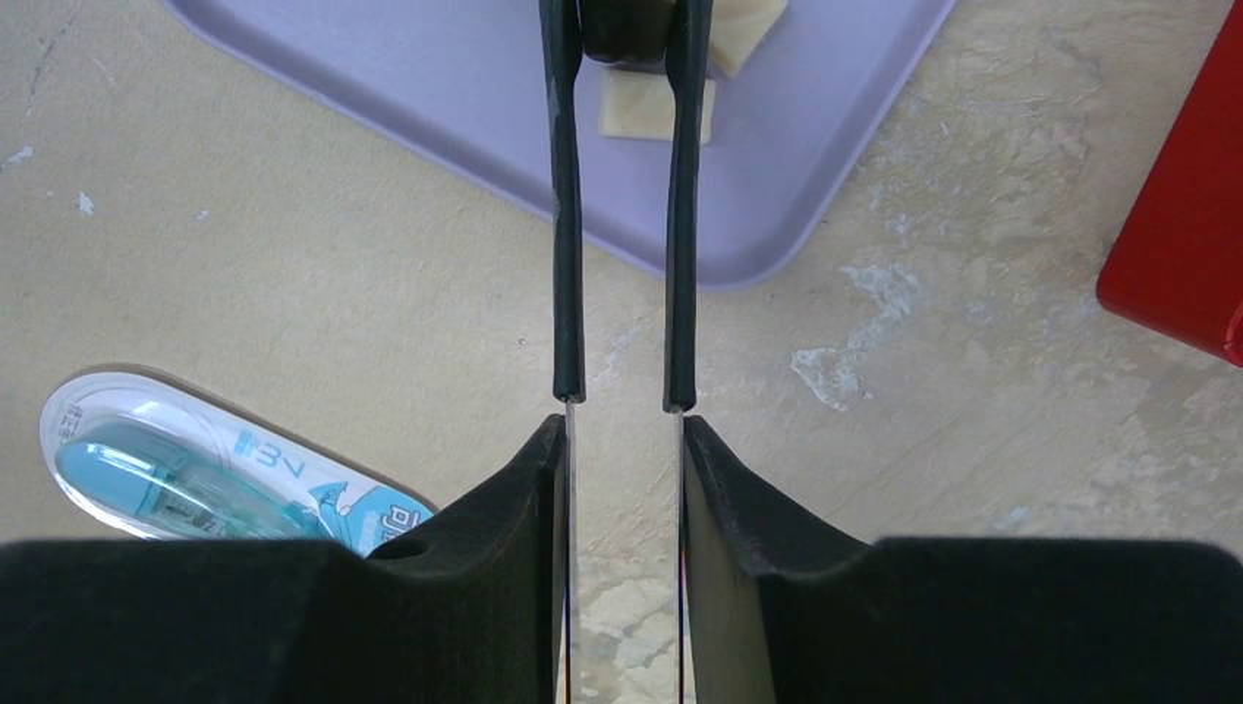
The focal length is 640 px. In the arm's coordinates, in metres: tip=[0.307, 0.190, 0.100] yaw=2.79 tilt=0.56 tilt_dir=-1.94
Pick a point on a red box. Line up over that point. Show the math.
Red box: pixel (1171, 277)
Spot straight below the gripper: (625, 322)
Gap right in the image ~ 0.178 m
Gap up in the image ~ 0.023 m
Image right, in the arm's axes = (cos(yaw), sin(yaw)) = (cos(2.79), sin(2.79)) = (-0.939, 0.344)
Image up, in the arm's axes = (-sin(yaw), cos(yaw)) = (-0.344, -0.939)
Move = gap right * image right + gap up * image up = 0.178 * (-0.939, 0.344) + 0.023 * (-0.344, -0.939) = (-0.175, 0.040) m
Target = tip + move = (0.307, 0.190) + (-0.175, 0.040) = (0.132, 0.230) m
Length of the move = sqrt((-0.175)**2 + 0.040**2) = 0.180 m
Lined up before the move (within 0.02 m)? 0.180 >= 0.02, so no
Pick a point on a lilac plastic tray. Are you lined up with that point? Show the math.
Lilac plastic tray: pixel (425, 66)
Spot straight below the gripper: (625, 322)
Gap right in the image ~ -0.063 m
Gap up in the image ~ 0.085 m
Image right, in the arm's axes = (cos(yaw), sin(yaw)) = (cos(2.79), sin(2.79)) = (-0.939, 0.344)
Image up, in the arm's axes = (-sin(yaw), cos(yaw)) = (-0.344, -0.939)
Move = gap right * image right + gap up * image up = -0.063 * (-0.939, 0.344) + 0.085 * (-0.344, -0.939) = (0.030, -0.101) m
Target = tip + move = (0.307, 0.190) + (0.030, -0.101) = (0.337, 0.089) m
Length of the move = sqrt(0.030**2 + (-0.101)**2) = 0.105 m
Lined up (within 0.02 m)? 0.105 >= 0.02, so no
